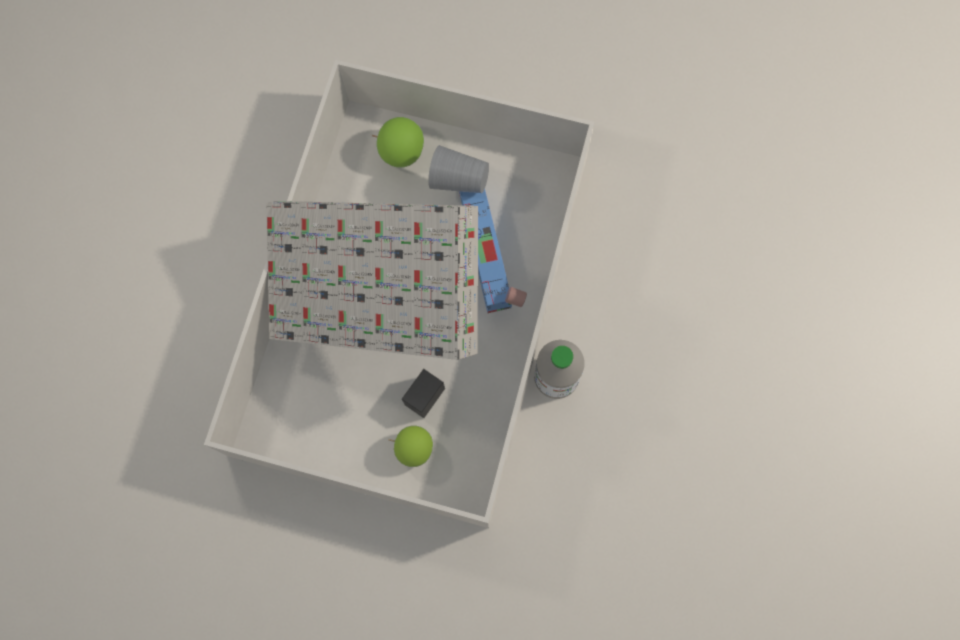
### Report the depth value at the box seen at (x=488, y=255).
About 1.51 m

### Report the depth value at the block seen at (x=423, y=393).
About 1.45 m

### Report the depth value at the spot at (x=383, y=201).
About 1.59 m

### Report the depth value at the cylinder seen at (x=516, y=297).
About 1.47 m

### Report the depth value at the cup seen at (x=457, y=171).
About 1.49 m

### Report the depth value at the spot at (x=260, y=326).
About 1.47 m

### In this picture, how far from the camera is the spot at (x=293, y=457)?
About 1.49 m

